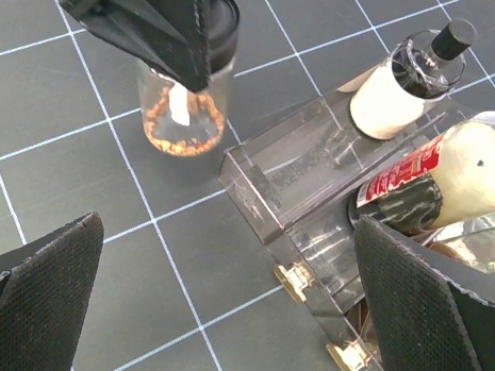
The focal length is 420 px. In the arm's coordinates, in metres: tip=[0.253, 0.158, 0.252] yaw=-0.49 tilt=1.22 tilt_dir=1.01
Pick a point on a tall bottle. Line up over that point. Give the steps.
Tall bottle: at (487, 165)
Where the gripper would land: (181, 284)
Offset right in the image ≈ 0.172 m
Offset up in the image ≈ 0.060 m
Image right, in the arm's axes = (cos(yaw), sin(yaw)) = (cos(-0.49), sin(-0.49)) = (0.882, -0.471)
Image up, in the arm's axes = (-sin(yaw), cos(yaw)) = (0.471, 0.882)
Move = offset right × image right + offset up × image up = 0.172 × (0.882, -0.471) + 0.060 × (0.471, 0.882) = (0.180, -0.028) m
Target = tip + move = (0.253, 0.158) + (0.180, -0.028) = (0.433, 0.130) m
Distance to move = √(0.180² + (-0.028)²) = 0.182 m
Lined up to begin with (within 0.02 m)? 0.182 ≥ 0.02, so no
